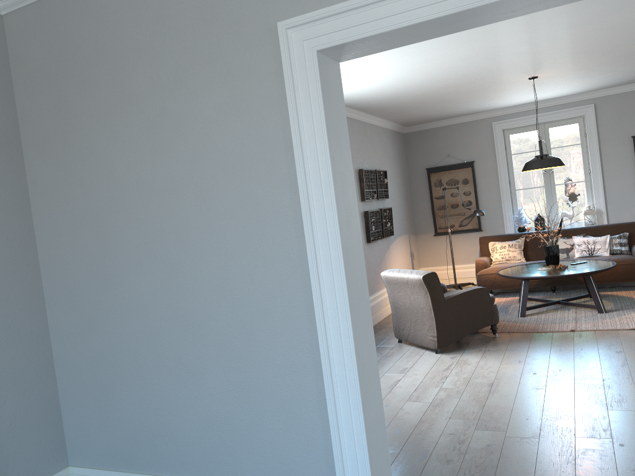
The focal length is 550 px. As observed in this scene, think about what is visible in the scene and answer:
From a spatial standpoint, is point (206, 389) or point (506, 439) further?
point (506, 439)

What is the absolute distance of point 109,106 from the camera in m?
2.50

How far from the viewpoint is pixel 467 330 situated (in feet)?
17.6

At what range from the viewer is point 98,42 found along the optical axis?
2.49m

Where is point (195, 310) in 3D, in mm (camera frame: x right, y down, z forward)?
(-533, 330, 2394)

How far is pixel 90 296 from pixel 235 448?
1.01 metres

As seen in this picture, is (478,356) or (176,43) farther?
(478,356)

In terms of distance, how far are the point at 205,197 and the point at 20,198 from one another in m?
1.08

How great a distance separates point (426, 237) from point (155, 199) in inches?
287

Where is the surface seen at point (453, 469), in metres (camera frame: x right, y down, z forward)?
(0.74, 1.28, 2.98)

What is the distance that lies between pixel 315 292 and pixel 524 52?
4.15 meters

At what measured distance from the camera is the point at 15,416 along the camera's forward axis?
8.48ft

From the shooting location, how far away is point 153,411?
8.35 ft

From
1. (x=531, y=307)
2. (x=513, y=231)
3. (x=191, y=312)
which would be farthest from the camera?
(x=513, y=231)

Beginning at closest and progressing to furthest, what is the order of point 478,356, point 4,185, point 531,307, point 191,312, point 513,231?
point 191,312, point 4,185, point 478,356, point 531,307, point 513,231

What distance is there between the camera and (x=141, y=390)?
2.57 meters

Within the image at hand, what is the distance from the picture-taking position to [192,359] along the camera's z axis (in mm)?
2423

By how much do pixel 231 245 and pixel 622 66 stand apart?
6.10 meters

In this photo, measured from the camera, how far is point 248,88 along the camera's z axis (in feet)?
7.18

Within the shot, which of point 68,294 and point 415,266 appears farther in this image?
point 415,266

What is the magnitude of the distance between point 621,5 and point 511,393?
9.91ft

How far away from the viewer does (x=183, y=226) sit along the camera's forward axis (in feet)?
7.81

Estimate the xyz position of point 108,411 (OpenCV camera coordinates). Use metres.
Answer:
(-1.02, 0.86, 2.67)
